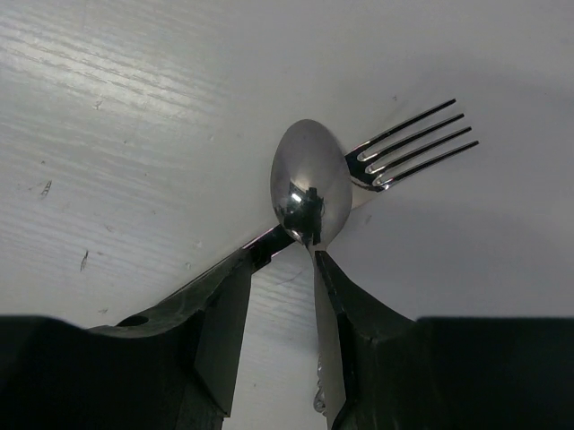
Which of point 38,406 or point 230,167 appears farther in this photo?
point 230,167

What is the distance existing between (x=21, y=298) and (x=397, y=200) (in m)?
0.192

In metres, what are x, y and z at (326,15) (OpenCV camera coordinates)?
(0.013, -0.081, 0.143)

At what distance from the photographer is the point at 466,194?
0.550ft

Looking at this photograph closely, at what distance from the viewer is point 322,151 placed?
0.495 feet

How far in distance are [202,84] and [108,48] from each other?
0.131ft

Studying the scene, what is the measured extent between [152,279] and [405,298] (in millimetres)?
129

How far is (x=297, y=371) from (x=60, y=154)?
16.0cm

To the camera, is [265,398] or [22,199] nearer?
[22,199]

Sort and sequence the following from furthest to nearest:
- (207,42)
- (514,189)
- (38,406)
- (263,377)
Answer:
1. (263,377)
2. (514,189)
3. (207,42)
4. (38,406)

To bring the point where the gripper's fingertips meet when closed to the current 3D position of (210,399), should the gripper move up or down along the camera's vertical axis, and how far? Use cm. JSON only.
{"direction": "down", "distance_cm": 2.8}

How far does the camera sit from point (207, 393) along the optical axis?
8.5 centimetres

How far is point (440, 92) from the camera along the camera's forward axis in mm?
154

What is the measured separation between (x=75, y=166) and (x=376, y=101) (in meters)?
0.137

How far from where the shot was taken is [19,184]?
0.158 m

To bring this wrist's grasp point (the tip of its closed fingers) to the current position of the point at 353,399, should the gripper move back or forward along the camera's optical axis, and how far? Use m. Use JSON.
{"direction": "back", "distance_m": 0.085}

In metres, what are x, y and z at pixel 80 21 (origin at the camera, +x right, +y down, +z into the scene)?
(-0.087, -0.077, 0.140)

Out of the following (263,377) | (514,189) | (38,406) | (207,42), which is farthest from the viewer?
(263,377)

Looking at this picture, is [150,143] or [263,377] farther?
[263,377]

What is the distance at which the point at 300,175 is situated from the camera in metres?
0.150

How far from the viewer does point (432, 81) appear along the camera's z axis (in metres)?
0.152

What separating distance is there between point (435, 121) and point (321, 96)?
52mm

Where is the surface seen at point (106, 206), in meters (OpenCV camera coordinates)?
(-0.088, -0.003, 0.162)

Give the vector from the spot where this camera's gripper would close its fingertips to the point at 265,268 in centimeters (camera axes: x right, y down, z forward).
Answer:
(-0.9, 0.9, 2.5)

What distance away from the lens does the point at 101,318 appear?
0.179 m

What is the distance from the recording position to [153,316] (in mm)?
78

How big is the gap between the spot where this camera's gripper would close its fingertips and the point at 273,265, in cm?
2.6
